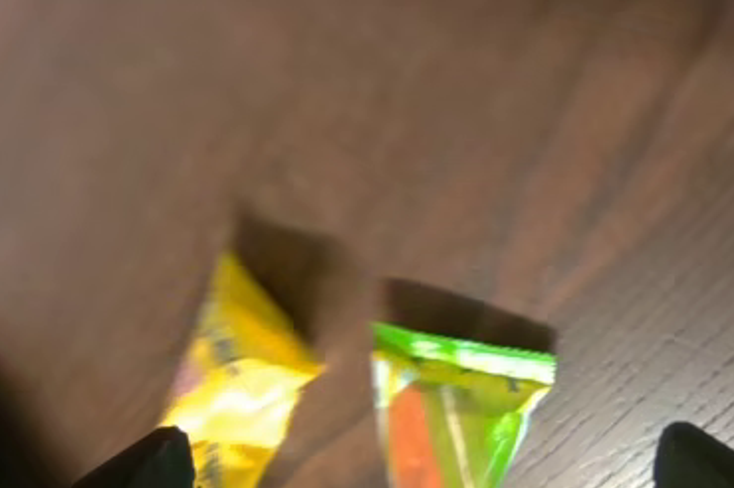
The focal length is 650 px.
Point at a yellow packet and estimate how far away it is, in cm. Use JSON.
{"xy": [246, 371], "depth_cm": 20.9}
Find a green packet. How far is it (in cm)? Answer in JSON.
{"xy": [463, 389], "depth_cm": 19.4}
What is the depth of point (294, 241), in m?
0.23
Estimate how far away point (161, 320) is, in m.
0.26
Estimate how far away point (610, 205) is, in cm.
18.4
